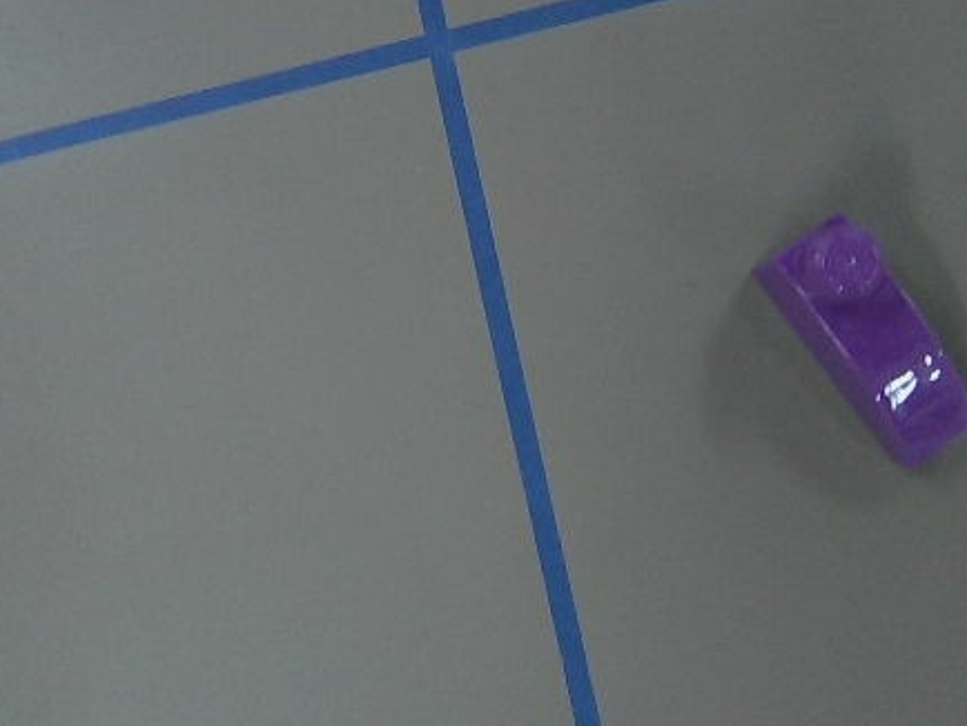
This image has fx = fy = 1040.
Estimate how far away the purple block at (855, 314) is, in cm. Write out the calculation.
Physical size ≈ 9.5 cm
Endpoints: (801, 239), (949, 442)
Size in the image = √((949 − 801)² + (442 − 239)²) = 251 px
Distance from the camera = focal length × physical size ÷ size in the image = 1040 × 9.5 ÷ 251 = 39.4 cm
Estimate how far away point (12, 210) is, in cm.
44.8
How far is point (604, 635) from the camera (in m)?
0.417
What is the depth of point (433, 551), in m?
0.425
